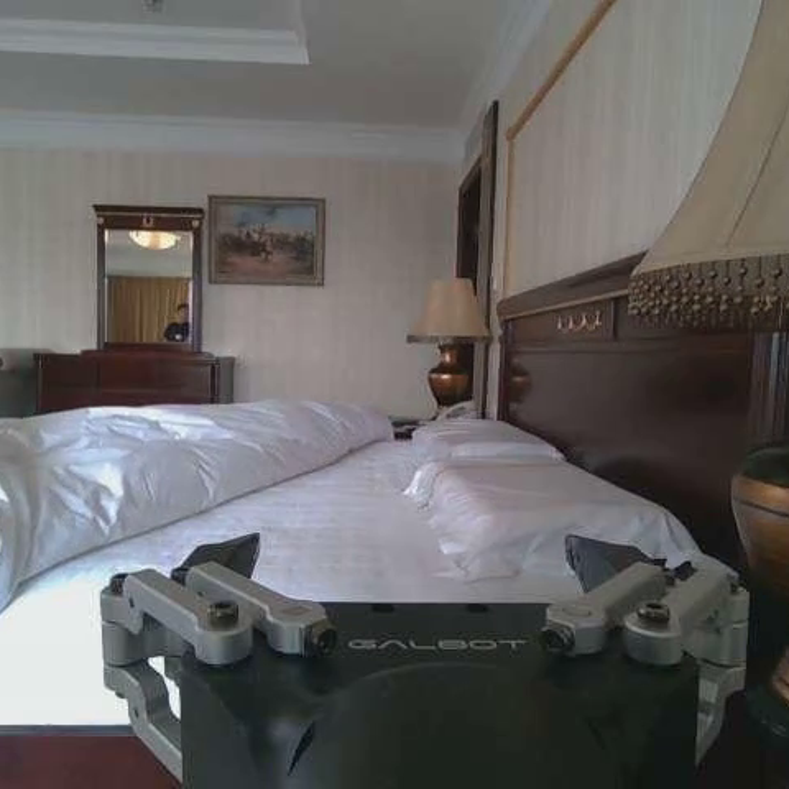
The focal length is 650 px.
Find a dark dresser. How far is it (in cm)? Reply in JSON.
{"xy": [83, 378], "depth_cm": 397.3}
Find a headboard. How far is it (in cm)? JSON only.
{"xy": [656, 410], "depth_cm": 138.4}
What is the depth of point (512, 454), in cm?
192.7
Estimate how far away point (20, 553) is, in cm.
97.4
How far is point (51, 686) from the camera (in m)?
0.825
